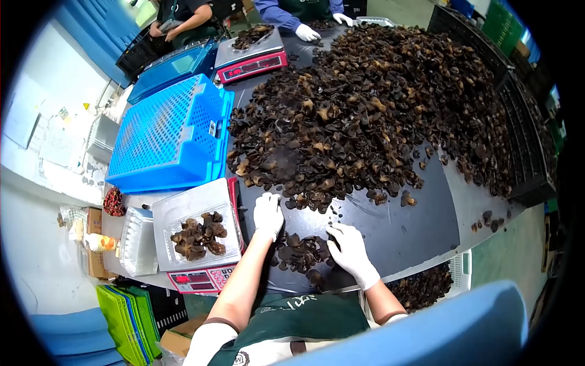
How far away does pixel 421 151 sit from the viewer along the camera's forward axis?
489mm

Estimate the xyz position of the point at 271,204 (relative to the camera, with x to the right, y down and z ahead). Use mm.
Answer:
(-36, 49, 489)

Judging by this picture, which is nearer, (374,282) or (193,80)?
(374,282)

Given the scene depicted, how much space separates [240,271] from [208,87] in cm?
56.7

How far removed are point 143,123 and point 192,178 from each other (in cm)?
32.8

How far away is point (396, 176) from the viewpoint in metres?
0.470

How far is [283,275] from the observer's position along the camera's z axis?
0.475 metres

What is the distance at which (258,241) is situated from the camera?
42.0cm

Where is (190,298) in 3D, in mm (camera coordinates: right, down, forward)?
(-860, 1019, 1300)

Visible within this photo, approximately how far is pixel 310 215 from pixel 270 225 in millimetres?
122

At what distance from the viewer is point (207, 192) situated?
466 millimetres

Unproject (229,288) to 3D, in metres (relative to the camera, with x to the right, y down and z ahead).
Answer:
(-0.117, 0.216, 0.339)

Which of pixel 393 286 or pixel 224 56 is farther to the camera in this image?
pixel 393 286

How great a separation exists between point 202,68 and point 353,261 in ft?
2.908

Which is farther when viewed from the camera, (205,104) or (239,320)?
(205,104)

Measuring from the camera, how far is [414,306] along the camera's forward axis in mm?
627

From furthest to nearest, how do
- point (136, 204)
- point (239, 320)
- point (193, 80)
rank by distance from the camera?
1. point (136, 204)
2. point (193, 80)
3. point (239, 320)

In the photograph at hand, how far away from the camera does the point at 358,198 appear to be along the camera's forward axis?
498mm

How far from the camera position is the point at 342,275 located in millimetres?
457

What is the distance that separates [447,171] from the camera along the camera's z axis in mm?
459

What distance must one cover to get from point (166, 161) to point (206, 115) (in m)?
0.218

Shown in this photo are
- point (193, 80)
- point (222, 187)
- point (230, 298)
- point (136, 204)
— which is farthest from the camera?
point (136, 204)

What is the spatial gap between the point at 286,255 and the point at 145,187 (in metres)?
0.621
